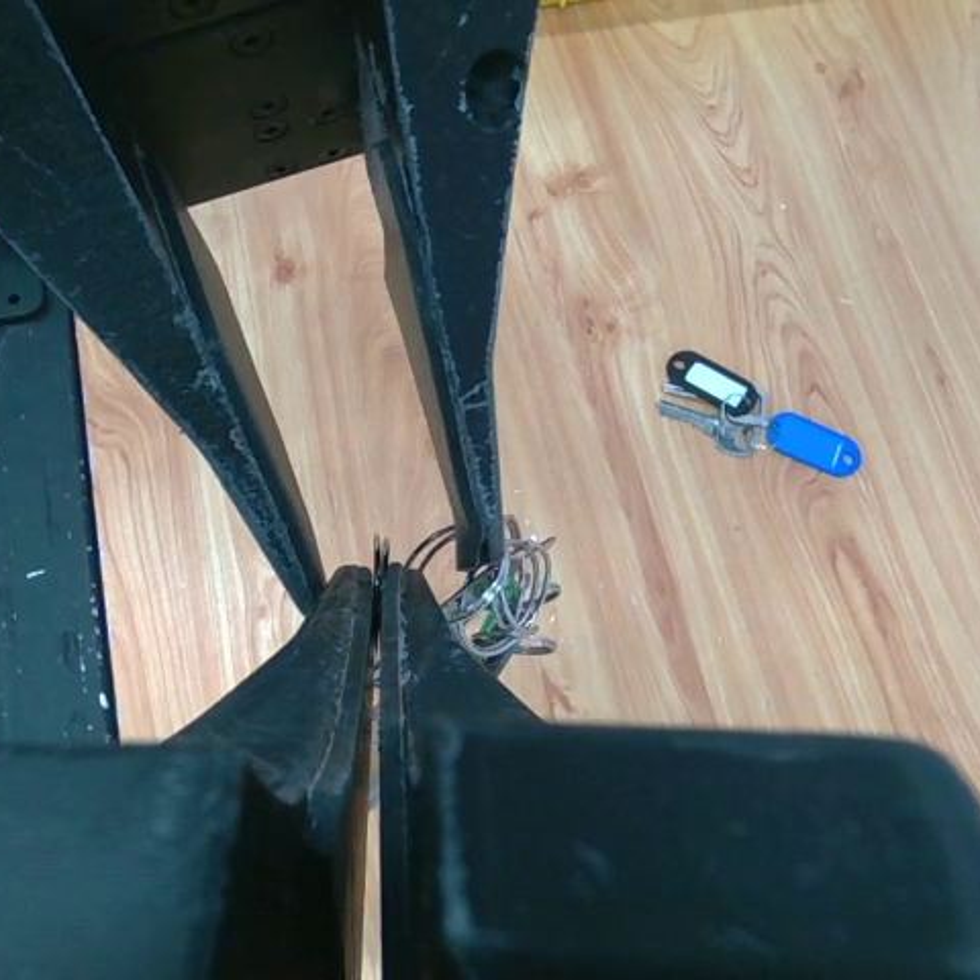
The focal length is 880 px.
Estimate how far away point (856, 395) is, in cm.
45.2
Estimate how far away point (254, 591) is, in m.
0.425
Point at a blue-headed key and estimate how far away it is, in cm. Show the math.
Location: (801, 437)
Endpoints: (769, 424), (860, 465)
Span in the image = sqrt((860 - 769)**2 + (465 - 424)**2) = 100 px
Real span ~ 5.0 cm
Distance from the camera = focal length * real span / span in the image = 880 * 5.0 / 100 = 44.0 cm
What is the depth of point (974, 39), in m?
0.520
